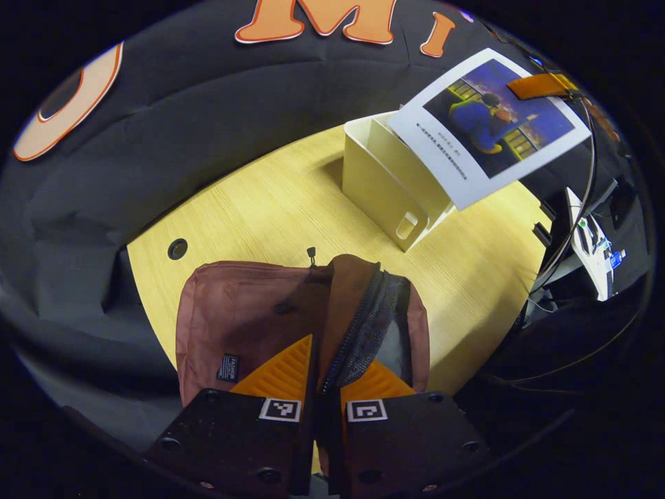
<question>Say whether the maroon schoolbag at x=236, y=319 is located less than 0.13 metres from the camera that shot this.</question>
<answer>No.</answer>
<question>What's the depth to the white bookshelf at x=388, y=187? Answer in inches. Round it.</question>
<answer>14 inches.</answer>
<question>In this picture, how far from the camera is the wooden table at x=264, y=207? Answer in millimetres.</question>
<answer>Its depth is about 465 millimetres.</answer>
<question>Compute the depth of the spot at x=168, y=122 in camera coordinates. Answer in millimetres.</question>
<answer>Around 239 millimetres.</answer>
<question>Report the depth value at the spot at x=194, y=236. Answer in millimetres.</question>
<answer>The spot at x=194, y=236 sits about 424 millimetres away.</answer>
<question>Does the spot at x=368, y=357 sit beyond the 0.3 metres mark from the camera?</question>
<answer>No.</answer>
